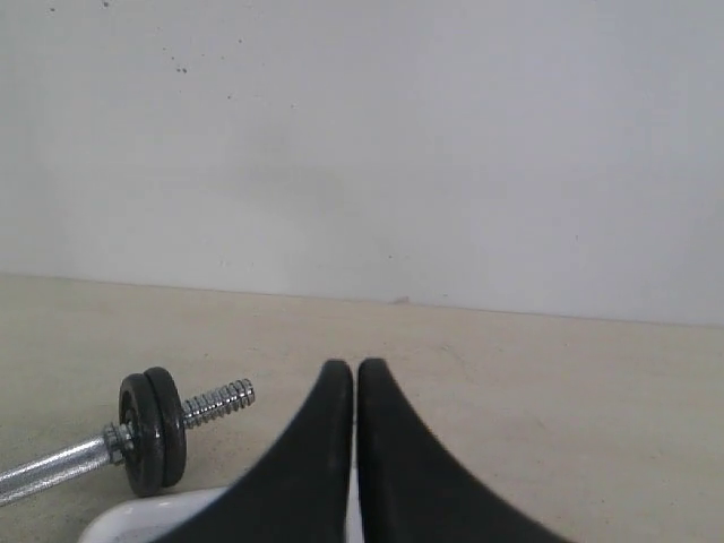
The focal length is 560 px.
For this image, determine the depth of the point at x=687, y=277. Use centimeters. Approx. 63.3 centimeters.
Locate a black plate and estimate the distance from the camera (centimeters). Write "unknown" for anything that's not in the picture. x=169, y=421, 39.5 centimeters
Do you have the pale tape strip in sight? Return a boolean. False
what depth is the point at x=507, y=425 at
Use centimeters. Approx. 49.1 centimeters.
